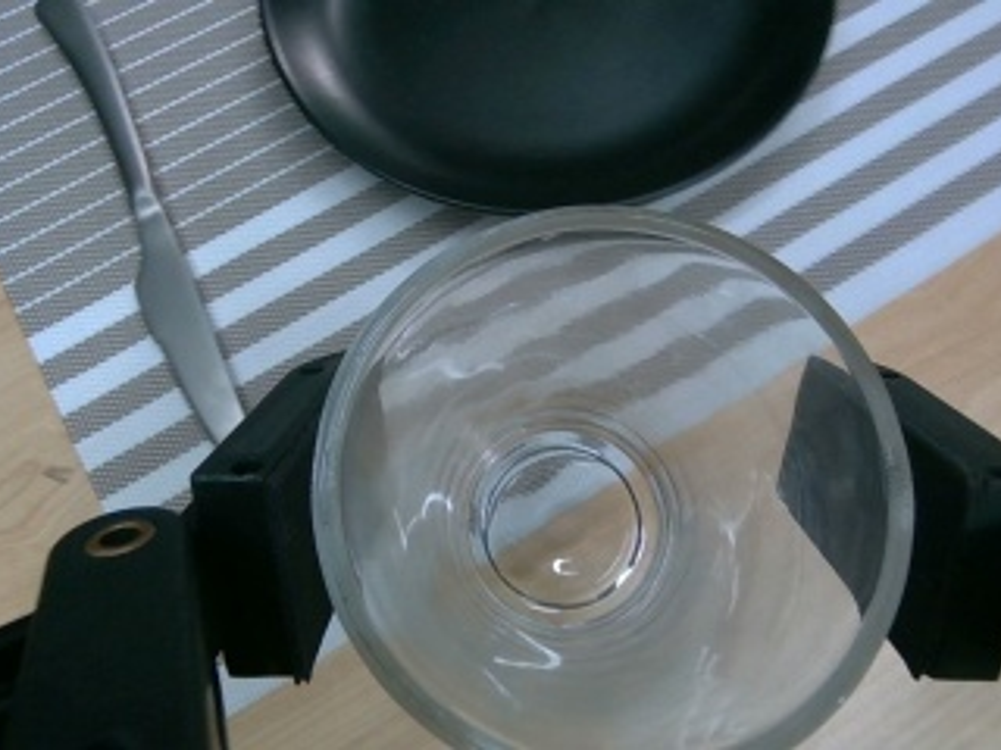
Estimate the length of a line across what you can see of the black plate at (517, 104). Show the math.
Real size ≈ 16.7 cm
Opposite edges: (304, 106), (789, 106)
Size in pixels = 789 − 304 = 485 px
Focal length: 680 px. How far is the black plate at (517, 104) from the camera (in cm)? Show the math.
Distance from the camera = focal length × real size / size in pixels = 680 × 16.7 / 485 = 23.4 cm
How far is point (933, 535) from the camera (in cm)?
7.5
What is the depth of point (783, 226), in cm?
24.6
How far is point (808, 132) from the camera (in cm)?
25.6
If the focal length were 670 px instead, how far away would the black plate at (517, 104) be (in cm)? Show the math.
Distance from the camera = focal length × real size / size in pixels = 670 × 16.7 / 485 = 23.1 cm
